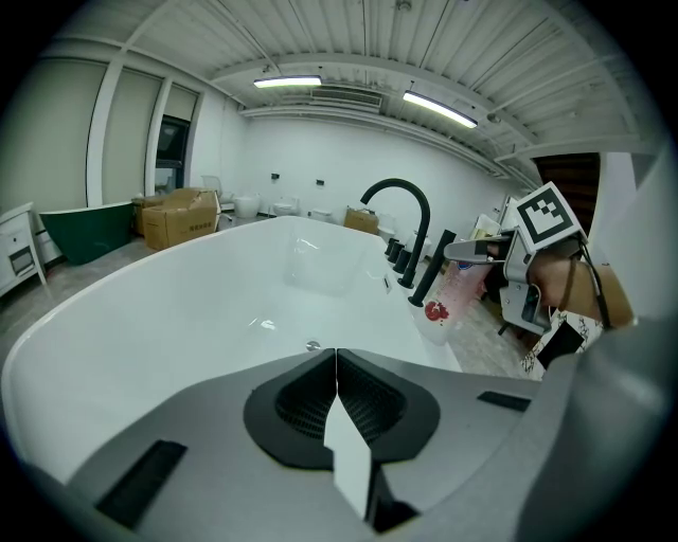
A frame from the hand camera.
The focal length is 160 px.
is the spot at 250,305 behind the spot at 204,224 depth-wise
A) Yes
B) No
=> B
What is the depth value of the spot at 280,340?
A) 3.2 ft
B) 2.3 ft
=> B
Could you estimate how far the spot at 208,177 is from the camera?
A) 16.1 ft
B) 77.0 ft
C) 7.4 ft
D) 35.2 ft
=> C
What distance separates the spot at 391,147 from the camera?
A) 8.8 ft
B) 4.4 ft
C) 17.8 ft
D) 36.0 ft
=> A
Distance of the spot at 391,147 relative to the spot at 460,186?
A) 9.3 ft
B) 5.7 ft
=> B
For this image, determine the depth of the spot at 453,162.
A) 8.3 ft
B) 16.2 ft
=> A
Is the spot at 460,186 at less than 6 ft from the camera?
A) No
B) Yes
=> A
